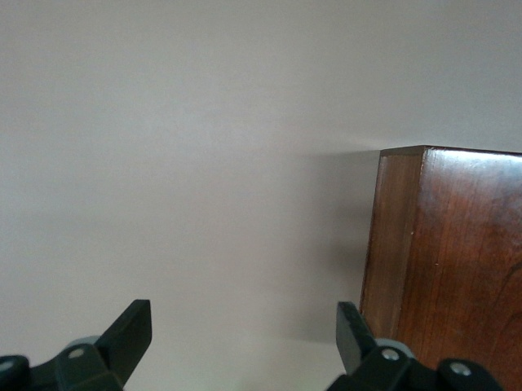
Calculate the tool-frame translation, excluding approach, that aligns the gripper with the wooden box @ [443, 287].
Right by 0.245 meters, down by 0.075 meters.
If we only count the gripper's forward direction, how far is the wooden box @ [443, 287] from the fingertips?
0.241 meters.
